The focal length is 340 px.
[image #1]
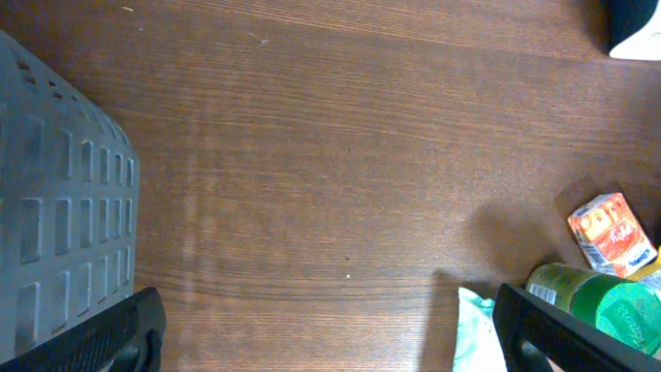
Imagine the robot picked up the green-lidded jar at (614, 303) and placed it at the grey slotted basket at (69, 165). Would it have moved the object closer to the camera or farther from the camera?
closer
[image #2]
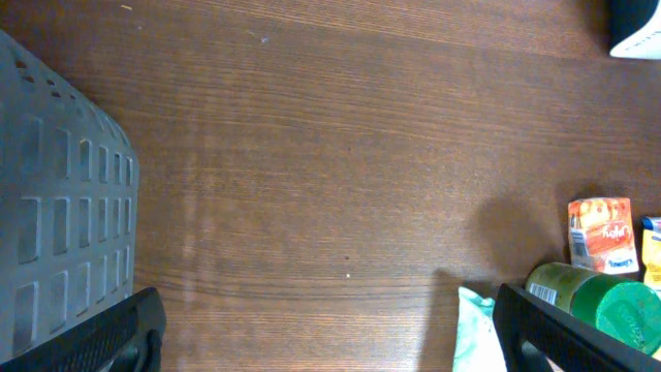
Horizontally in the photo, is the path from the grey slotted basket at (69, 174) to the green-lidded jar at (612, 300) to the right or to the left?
right
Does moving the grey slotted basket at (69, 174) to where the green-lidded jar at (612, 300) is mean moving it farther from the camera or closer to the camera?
farther
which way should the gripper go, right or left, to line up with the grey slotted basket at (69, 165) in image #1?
left
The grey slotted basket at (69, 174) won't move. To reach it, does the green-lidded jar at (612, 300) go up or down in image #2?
up
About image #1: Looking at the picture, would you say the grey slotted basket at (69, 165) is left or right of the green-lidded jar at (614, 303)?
left
